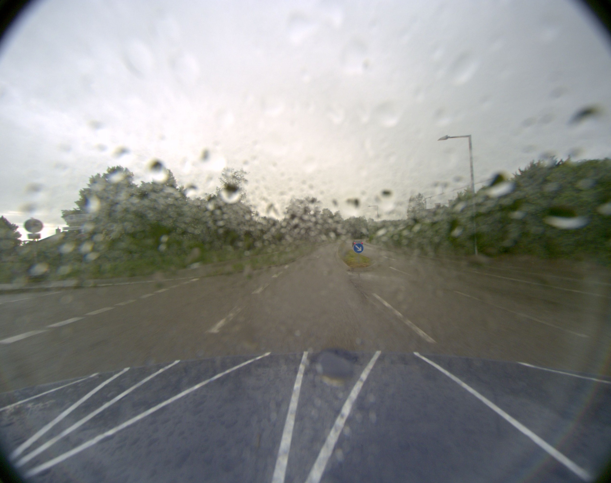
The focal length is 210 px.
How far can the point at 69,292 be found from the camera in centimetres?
769

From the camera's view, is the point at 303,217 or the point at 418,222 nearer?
the point at 418,222

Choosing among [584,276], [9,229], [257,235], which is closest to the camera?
[584,276]

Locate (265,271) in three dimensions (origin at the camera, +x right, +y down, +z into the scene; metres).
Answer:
(-2.38, 1.60, 12.35)

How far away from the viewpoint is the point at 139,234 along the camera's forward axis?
1881 cm

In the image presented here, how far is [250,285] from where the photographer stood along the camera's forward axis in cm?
838

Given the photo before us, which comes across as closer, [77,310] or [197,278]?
[77,310]

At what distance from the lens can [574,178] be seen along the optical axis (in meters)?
9.11

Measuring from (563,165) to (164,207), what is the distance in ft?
96.1

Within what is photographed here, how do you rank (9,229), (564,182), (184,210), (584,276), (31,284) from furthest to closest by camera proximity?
(9,229) > (184,210) > (564,182) > (31,284) > (584,276)

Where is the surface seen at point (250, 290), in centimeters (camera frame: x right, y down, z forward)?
(-196, 165, 752)

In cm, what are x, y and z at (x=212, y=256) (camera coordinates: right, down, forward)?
(-761, 102, 1726)

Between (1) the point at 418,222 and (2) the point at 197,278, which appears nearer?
(2) the point at 197,278

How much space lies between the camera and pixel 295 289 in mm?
7843

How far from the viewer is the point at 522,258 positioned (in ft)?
37.0

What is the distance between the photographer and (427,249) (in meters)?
22.8

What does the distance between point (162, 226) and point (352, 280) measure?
18938mm

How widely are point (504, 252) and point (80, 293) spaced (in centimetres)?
1970

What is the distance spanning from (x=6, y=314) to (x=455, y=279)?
13985 millimetres

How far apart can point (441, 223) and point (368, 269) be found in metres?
11.5

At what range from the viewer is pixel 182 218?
21.4m

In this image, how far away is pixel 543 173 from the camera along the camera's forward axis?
11623mm

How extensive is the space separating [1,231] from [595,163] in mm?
67229
